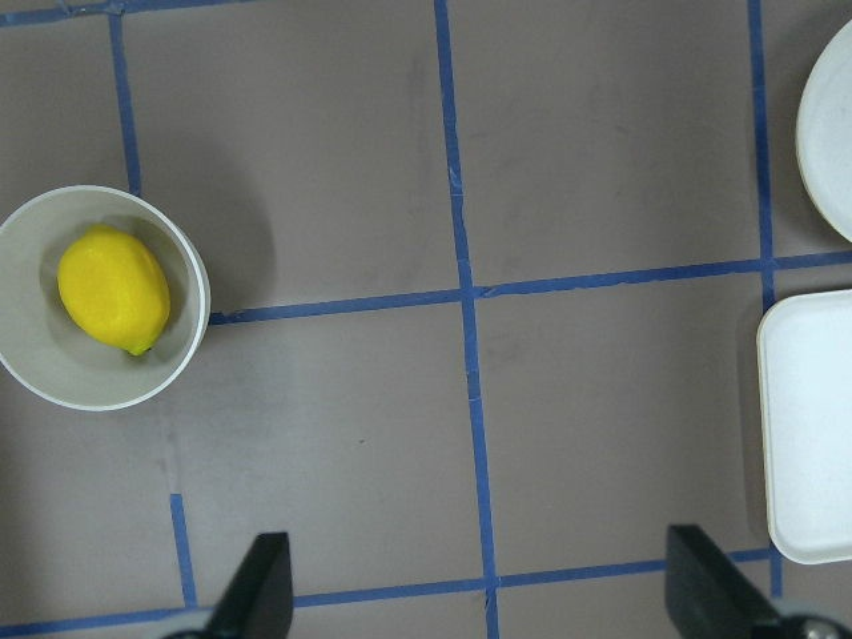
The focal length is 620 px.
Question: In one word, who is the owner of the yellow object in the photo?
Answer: Unknown

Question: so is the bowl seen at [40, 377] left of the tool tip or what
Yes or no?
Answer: yes

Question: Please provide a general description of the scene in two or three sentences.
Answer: The photo looks down on a greyish surface marked with a grid of blue tape. A round, pale container on the left holds a yellow, lemon-like object, while a round white item and a white item with rounded corners are partly visible on the right. Two dark gripper fingers appear at the bottom edge.

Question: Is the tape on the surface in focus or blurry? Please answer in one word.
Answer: Focused

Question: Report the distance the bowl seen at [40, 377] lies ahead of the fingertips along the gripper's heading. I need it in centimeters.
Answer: 27 cm

